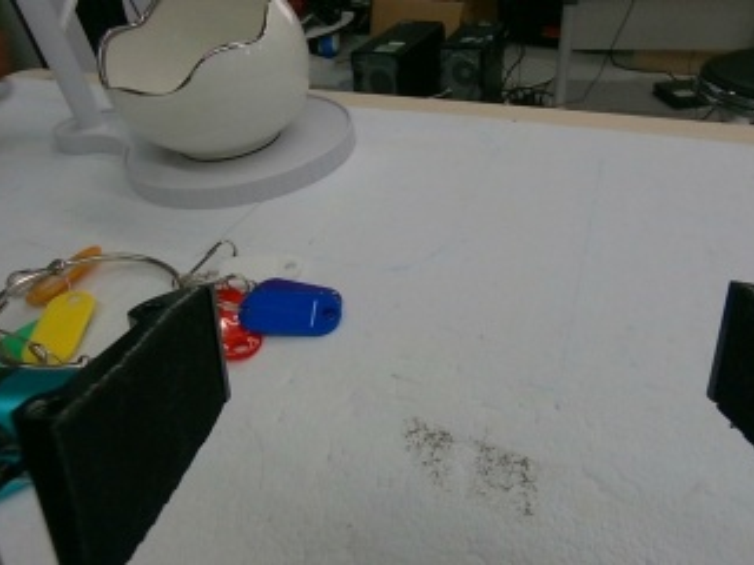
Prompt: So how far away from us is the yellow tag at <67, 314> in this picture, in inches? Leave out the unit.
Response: 10

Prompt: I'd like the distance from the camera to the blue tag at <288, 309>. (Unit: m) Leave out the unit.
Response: 0.23

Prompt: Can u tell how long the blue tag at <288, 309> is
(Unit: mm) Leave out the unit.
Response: 45

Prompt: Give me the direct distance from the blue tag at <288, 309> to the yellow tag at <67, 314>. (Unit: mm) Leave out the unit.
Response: 109

